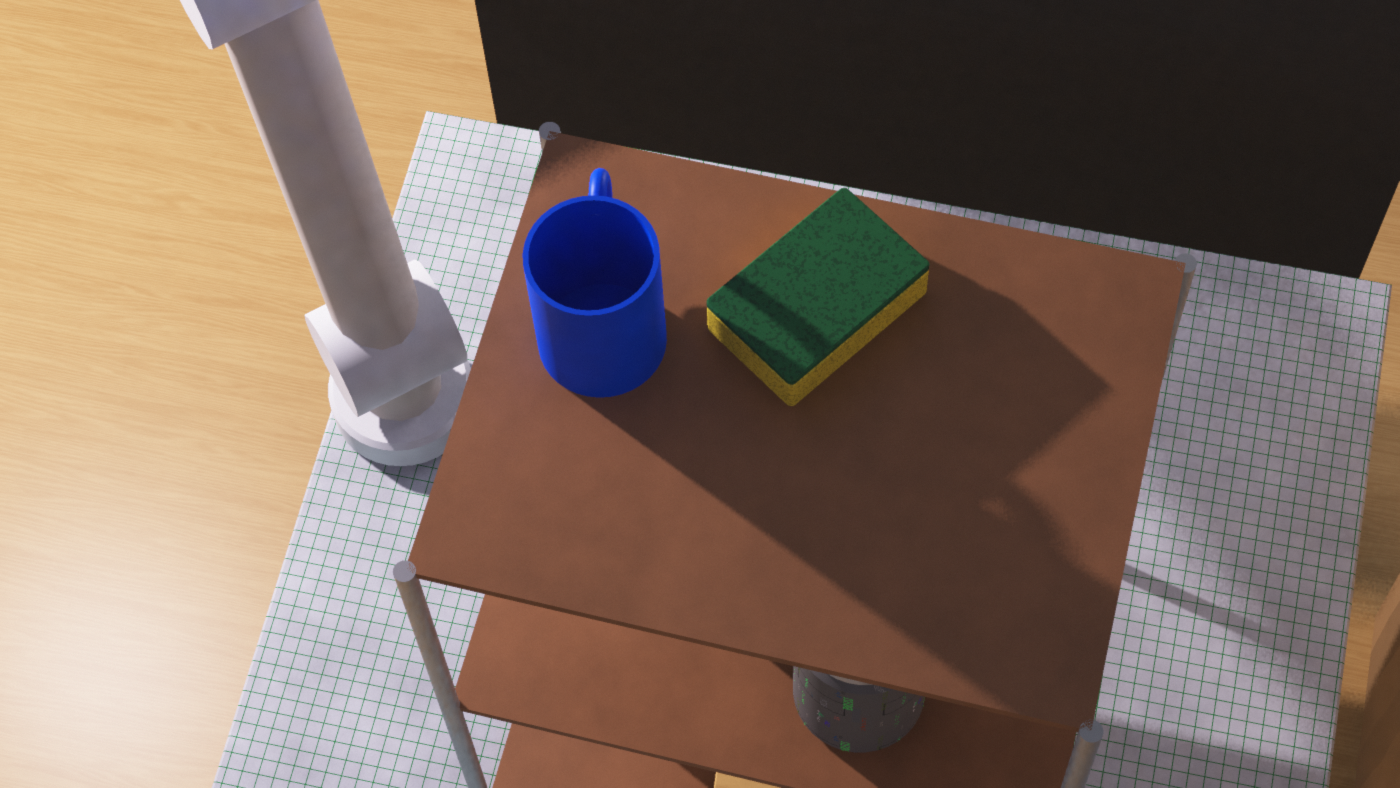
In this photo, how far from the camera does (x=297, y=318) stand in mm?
2726

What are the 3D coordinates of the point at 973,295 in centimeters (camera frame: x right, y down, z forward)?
(15.4, -5.6, 147.9)

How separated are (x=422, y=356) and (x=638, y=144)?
57.4cm

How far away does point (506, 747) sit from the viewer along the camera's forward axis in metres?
1.825

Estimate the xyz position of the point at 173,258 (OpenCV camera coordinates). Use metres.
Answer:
(-0.555, -0.143, 2.762)

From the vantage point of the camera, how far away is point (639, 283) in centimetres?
146.7

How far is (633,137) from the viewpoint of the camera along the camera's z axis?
2340 mm

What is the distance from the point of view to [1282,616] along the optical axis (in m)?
1.859

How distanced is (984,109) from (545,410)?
0.823 m

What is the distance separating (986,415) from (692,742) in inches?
11.74

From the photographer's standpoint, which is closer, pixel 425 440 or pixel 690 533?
pixel 690 533

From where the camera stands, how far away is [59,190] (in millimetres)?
2802

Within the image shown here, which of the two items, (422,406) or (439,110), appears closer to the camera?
(422,406)

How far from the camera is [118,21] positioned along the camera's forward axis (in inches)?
114.02

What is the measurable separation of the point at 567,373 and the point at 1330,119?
34.55 inches

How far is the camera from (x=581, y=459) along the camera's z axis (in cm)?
144.1

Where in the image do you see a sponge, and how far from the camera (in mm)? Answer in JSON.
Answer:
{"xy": [817, 296], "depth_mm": 1443}

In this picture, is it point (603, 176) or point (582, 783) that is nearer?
point (603, 176)
